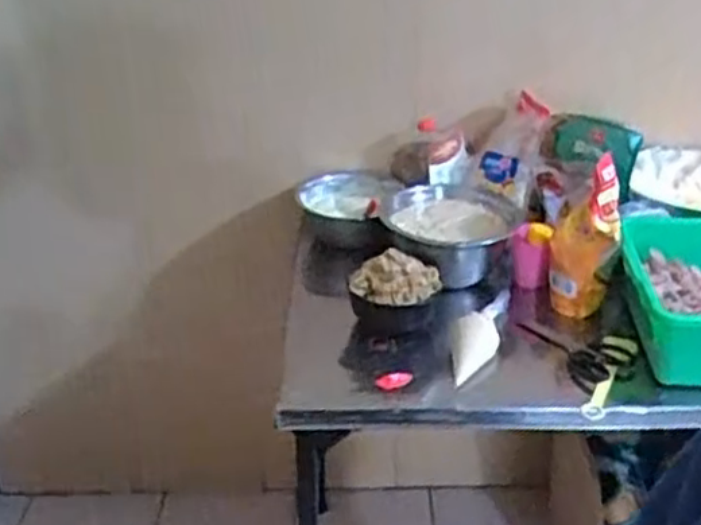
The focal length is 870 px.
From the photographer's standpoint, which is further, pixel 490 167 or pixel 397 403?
pixel 490 167

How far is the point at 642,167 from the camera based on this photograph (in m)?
1.624

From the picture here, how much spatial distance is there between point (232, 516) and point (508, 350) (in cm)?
89.3

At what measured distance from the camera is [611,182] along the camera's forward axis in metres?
1.302

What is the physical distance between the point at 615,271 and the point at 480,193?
269 mm

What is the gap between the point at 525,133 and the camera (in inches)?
58.36

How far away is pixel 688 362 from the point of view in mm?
1197

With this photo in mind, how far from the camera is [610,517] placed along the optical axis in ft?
5.134

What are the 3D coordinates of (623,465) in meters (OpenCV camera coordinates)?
(0.526, 0.391, 1.665)

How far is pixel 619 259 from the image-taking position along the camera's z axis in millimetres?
1331

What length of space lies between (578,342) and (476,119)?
47.8 centimetres

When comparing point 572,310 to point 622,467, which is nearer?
point 572,310

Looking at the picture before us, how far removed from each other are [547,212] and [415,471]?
2.601 ft

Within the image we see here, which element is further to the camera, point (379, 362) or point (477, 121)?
point (477, 121)

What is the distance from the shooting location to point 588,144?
1.468 metres

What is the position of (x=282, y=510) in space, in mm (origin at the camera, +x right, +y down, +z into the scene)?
(-159, 582, 2050)

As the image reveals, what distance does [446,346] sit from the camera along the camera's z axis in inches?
51.47

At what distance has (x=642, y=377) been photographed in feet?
3.992

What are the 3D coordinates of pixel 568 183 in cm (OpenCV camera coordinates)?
(37.4, -13.5, 148.8)

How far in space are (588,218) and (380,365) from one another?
0.392m

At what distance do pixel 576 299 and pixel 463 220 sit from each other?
253 mm

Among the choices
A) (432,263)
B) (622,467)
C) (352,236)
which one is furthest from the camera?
(622,467)

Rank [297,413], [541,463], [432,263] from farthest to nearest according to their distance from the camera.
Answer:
[541,463] → [432,263] → [297,413]
